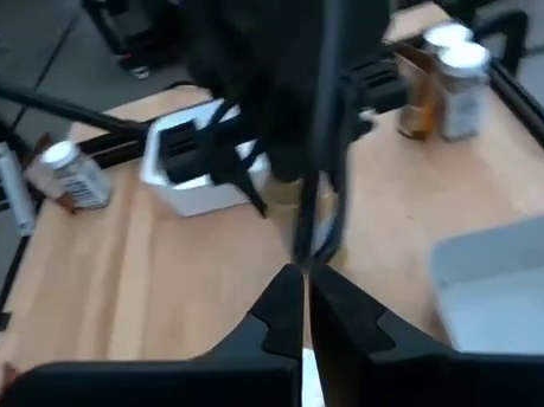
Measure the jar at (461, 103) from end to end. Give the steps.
Actual size: about 11.0 cm
Opposite edges: (459, 138), (465, 42)
Apparent size = sqrt((465 - 459)^2 + (138 - 42)^2) = 96 px
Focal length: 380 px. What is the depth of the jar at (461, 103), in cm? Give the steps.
Distance = focal length * actual size / apparent size = 380 * 11.0 / 96 = 43.5 cm
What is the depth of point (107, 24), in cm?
245.4
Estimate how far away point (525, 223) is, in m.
0.306
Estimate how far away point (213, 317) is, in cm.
42.6
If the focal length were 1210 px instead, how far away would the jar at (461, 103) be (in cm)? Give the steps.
Distance = focal length * actual size / apparent size = 1210 * 11.0 / 96 = 138.6 cm
